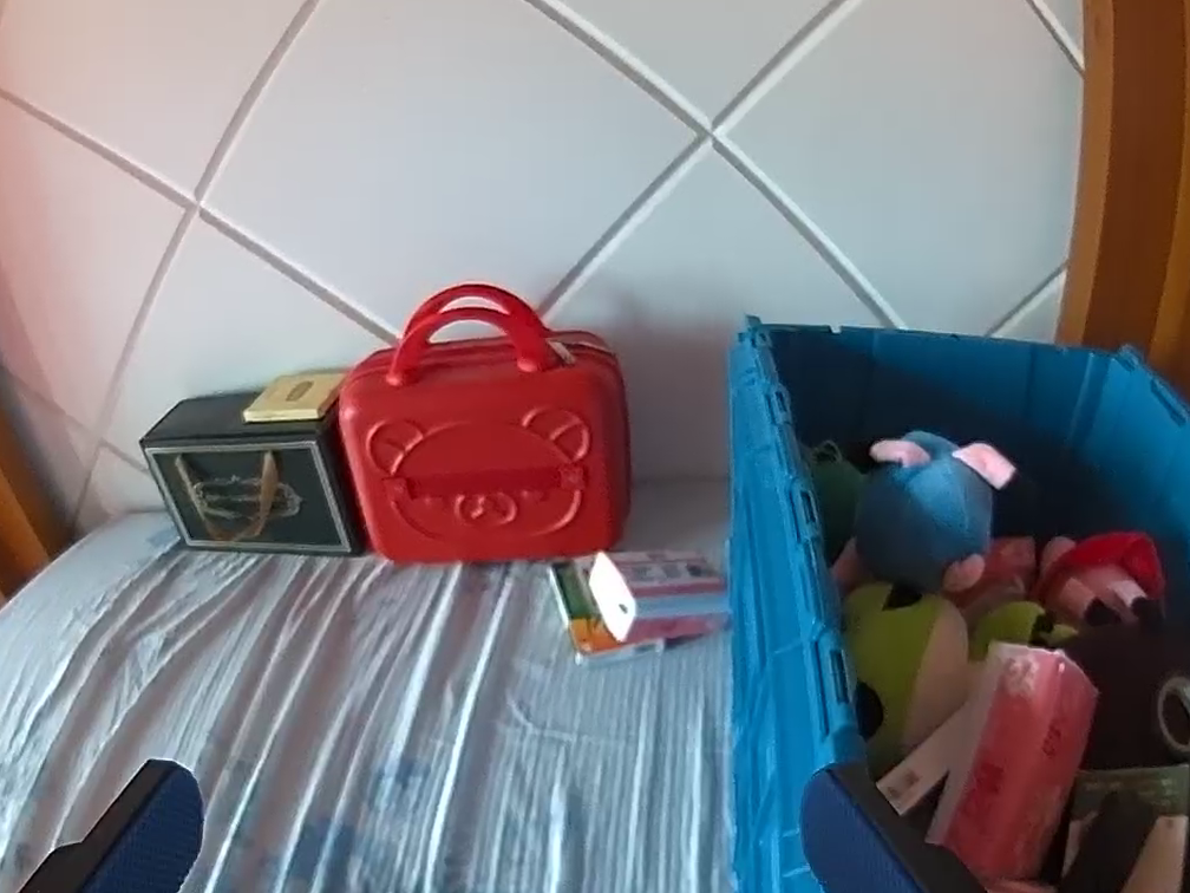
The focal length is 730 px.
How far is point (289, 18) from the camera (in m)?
0.593
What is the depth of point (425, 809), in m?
0.596
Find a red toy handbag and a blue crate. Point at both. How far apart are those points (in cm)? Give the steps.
Red toy handbag: pixel (481, 448), depth: about 71.5 cm
Blue crate: pixel (1097, 432), depth: about 51.7 cm
Offset across the image: about 59.3 cm
Depth offset = 71.5 - 51.7 = 19.8 cm
Straight-line distance = sqrt(offset across the image^2 + depth offset^2) = sqrt(59.3^2 + 19.8^2) = 62.5 cm
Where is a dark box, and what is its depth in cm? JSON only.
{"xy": [237, 486], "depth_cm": 83.1}
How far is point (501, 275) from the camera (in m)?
0.774
